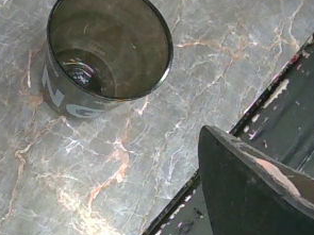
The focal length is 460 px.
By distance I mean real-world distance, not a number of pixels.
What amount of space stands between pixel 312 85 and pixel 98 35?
0.238 metres

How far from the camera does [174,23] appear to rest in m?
0.448

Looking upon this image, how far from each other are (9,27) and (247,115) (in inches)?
9.33

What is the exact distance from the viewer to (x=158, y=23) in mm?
324

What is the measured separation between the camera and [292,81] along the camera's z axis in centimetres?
48.5

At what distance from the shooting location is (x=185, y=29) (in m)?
0.452

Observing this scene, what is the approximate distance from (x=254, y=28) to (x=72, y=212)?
0.267m

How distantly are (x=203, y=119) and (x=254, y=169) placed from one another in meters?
0.319

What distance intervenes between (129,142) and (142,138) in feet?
0.041

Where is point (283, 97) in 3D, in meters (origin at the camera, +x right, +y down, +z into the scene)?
(0.119, -0.021, 0.473)

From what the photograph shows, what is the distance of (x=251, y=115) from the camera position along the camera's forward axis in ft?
1.499

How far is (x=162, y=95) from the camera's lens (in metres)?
0.418

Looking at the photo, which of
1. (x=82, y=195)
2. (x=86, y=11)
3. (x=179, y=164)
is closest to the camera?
(x=86, y=11)

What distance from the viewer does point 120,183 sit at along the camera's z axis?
377mm

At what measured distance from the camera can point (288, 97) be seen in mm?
476

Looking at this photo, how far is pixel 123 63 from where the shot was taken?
375 millimetres

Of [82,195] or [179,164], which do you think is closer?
[82,195]

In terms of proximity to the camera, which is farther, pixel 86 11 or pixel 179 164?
pixel 179 164

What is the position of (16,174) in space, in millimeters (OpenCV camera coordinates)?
(-108, 43, 344)

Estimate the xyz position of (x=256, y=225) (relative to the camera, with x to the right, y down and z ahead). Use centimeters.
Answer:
(2.1, 2.3, 10.9)

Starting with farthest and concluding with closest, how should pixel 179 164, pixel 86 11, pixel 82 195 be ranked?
pixel 179 164
pixel 82 195
pixel 86 11

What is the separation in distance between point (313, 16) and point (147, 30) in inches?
10.37
